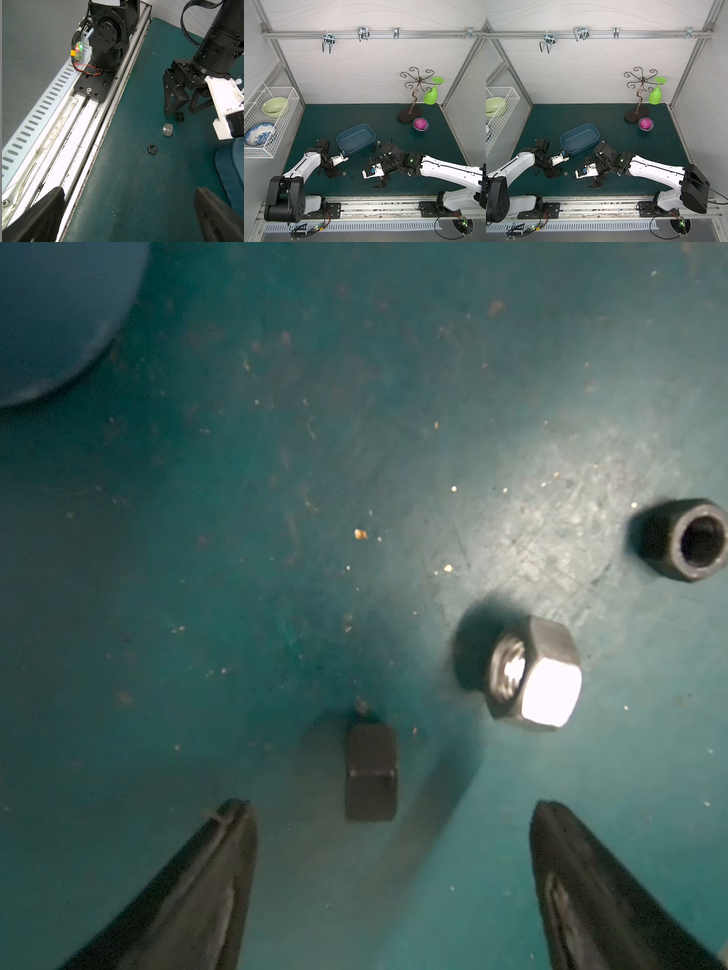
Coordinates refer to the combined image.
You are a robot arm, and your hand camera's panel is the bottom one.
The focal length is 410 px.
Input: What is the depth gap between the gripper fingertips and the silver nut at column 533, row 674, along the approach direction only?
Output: 1.0 centimeters
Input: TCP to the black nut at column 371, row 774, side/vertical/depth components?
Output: 0.5 centimeters to the left; 1.1 centimeters up; 0.4 centimeters forward
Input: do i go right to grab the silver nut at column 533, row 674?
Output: Yes
